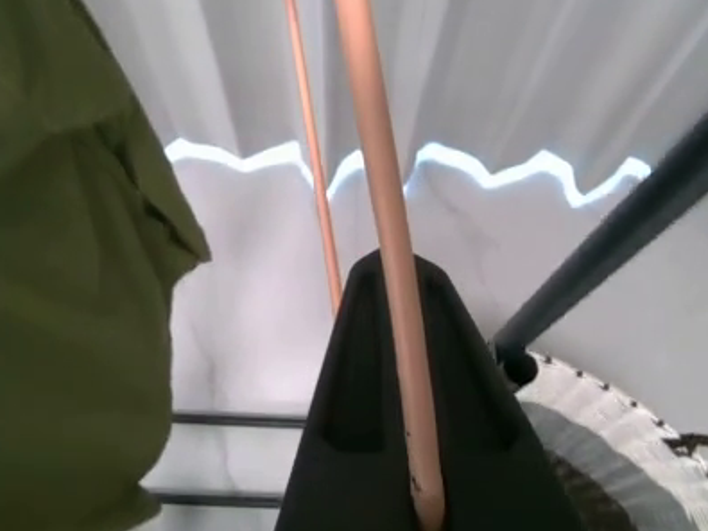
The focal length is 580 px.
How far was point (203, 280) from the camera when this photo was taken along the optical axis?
1.211m

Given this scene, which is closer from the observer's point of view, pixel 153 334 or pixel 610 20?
pixel 153 334

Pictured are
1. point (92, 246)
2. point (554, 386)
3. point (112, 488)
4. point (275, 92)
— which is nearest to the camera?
point (92, 246)

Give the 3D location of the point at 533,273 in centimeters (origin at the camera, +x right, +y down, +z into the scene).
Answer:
(39.0, 1.8, 125.9)

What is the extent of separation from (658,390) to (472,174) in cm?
60.4

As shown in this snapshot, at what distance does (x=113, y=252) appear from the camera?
20.04 inches

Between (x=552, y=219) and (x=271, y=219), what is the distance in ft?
2.078

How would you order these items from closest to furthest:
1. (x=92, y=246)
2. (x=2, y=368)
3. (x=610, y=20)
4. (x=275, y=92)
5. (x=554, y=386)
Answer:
(x=2, y=368) < (x=92, y=246) < (x=554, y=386) < (x=610, y=20) < (x=275, y=92)

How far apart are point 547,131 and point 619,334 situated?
455 mm

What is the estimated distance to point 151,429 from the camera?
609 millimetres

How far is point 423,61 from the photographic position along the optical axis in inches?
39.08

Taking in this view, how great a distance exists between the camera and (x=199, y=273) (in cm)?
121.9

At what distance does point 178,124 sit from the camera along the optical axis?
1.231 m

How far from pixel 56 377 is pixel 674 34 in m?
1.029

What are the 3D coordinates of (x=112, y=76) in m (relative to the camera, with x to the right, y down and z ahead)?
(-0.179, -0.140, 0.429)

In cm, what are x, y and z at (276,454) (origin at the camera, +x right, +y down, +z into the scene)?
(-14.5, 35.7, 107.4)

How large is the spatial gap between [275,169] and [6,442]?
101.2 centimetres

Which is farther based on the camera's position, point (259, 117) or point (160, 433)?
point (259, 117)

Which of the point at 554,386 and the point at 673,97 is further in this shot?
the point at 673,97

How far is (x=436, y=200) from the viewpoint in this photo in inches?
51.32

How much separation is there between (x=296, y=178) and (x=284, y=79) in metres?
0.267

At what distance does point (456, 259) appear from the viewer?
1251 mm

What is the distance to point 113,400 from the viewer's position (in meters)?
0.525
